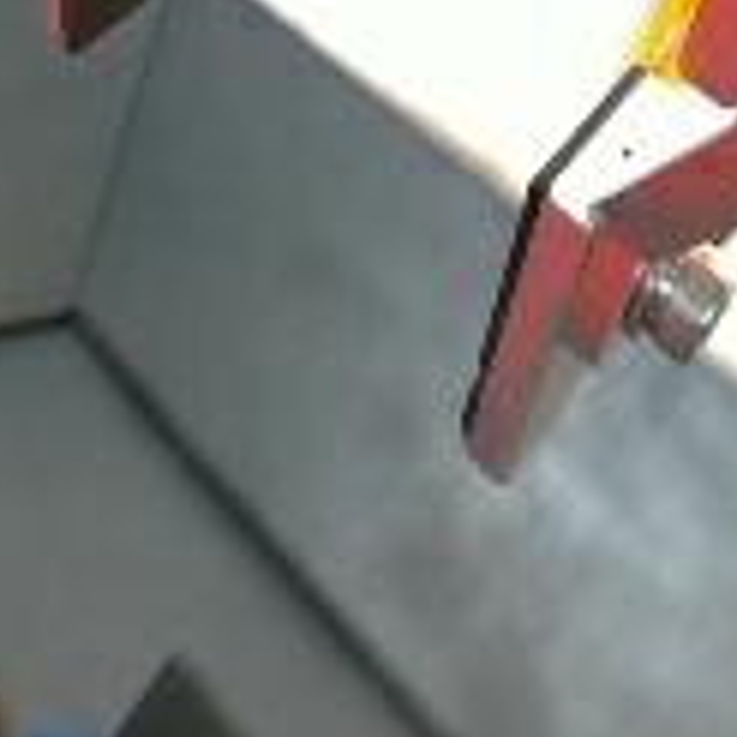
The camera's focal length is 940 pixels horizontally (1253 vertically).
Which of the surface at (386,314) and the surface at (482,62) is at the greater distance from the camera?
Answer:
the surface at (482,62)
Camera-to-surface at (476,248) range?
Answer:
about 53.4 centimeters
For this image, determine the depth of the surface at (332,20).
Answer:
about 69.9 centimeters
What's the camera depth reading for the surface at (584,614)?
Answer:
about 46.0 centimeters
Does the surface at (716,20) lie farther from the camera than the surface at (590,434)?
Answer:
no
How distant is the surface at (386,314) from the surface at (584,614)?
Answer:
about 15.6 centimeters
